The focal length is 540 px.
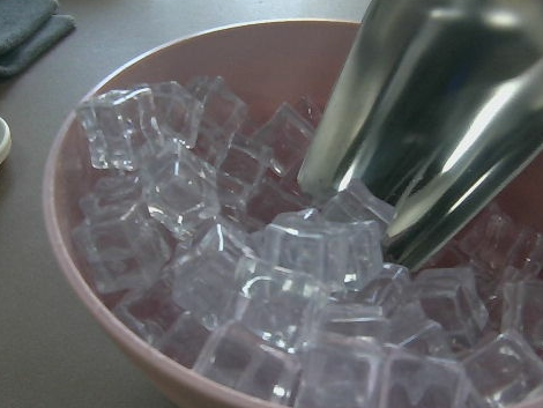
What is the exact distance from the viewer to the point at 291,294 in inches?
7.48

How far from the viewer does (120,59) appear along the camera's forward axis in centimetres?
41.2

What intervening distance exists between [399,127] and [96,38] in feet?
1.01

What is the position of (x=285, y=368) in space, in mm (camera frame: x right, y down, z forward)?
(5, 52, 168)

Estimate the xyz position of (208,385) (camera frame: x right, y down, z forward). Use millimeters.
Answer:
(-14, 41, 119)

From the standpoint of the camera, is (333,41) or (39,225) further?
(39,225)

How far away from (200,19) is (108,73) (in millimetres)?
110

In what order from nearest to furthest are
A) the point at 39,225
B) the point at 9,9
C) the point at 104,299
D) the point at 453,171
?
1. the point at 104,299
2. the point at 453,171
3. the point at 39,225
4. the point at 9,9

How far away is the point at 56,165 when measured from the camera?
17.4cm

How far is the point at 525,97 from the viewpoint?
187mm

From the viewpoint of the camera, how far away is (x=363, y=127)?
0.22m

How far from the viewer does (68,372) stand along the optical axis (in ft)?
0.74

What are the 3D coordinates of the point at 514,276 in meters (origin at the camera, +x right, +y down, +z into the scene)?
(0.097, 0.029, 0.210)

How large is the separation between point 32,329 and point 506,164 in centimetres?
20.9

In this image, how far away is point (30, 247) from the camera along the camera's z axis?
274 mm

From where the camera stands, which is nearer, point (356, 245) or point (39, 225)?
point (356, 245)

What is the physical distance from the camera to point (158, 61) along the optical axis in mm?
228

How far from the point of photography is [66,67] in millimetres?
400

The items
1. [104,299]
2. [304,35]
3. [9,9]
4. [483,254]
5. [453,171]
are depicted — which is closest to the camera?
[104,299]

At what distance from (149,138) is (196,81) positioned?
1.82 inches

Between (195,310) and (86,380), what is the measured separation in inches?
3.01

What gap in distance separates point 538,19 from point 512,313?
0.11 m

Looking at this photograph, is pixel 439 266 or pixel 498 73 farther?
pixel 439 266
